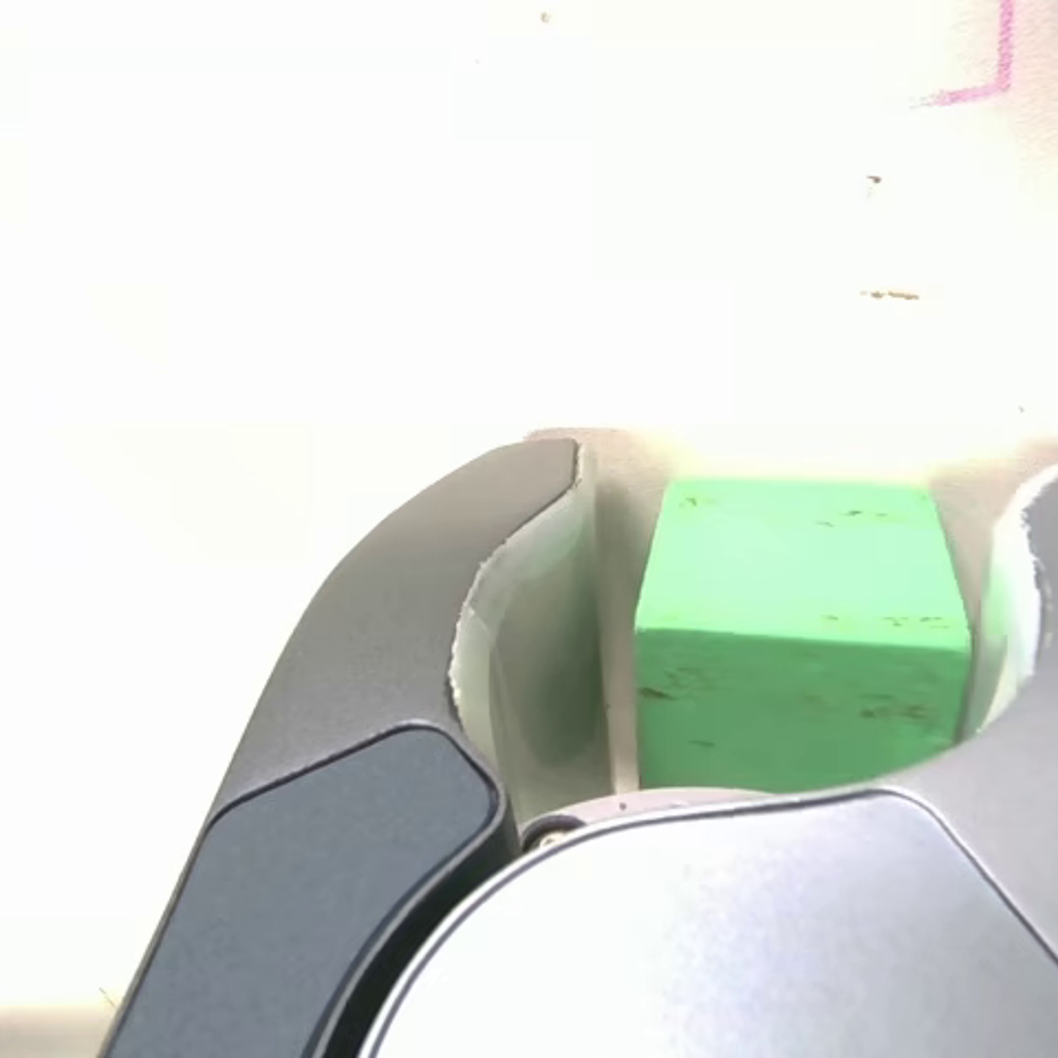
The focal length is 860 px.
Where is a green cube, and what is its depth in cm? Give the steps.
Location: (801, 611)
Endpoints: (635, 635), (968, 635)
Apparent span = 968 - 635 = 333 px
Actual span: about 3.8 cm
Depth = focal length * actual span / apparent span = 860 * 3.8 / 333 = 9.8 cm
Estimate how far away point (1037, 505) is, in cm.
9.0
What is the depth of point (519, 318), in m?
0.128
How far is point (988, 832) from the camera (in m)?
0.059
